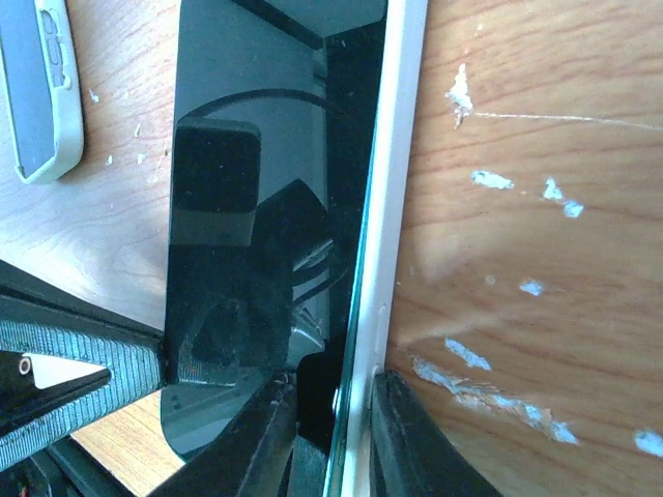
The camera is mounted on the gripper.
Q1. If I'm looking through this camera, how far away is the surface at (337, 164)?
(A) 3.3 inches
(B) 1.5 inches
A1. (A) 3.3 inches

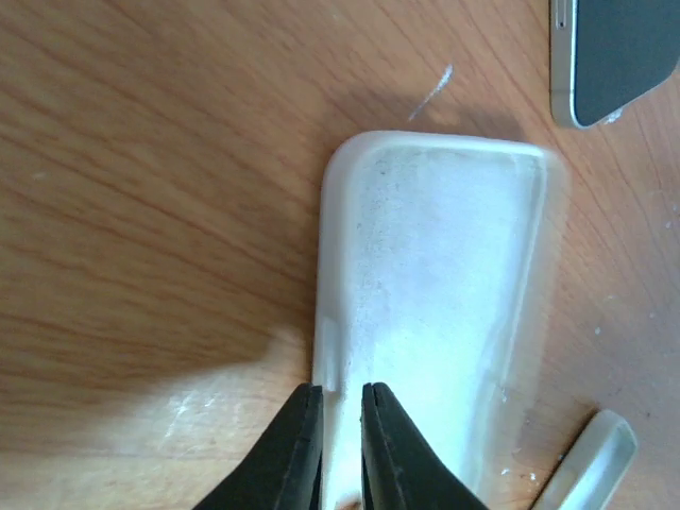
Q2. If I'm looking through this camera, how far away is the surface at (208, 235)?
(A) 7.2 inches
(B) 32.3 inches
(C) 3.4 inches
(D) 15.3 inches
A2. (C) 3.4 inches

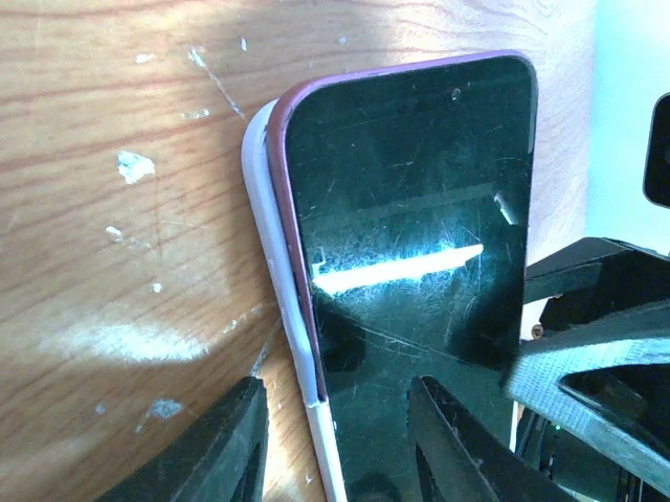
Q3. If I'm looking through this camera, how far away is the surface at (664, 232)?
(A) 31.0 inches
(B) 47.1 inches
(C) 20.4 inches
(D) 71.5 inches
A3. (C) 20.4 inches

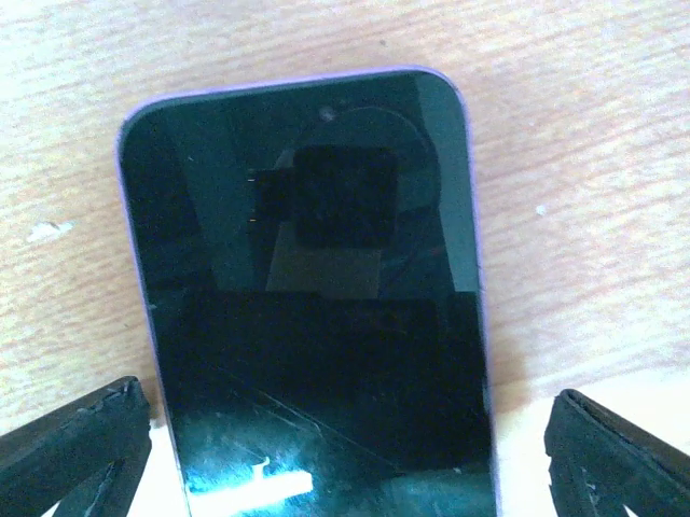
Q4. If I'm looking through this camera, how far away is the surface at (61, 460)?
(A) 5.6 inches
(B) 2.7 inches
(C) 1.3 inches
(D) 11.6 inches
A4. (B) 2.7 inches

